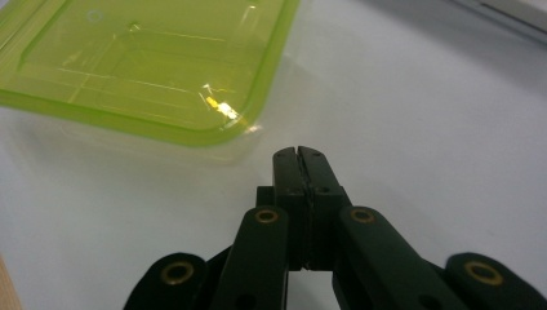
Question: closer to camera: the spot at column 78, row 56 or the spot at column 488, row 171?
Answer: spot at column 488, row 171

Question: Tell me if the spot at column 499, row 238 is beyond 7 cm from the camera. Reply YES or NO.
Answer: YES.

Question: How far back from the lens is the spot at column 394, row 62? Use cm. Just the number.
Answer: 17.1

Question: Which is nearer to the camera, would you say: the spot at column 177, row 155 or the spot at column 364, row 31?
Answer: spot at column 177, row 155

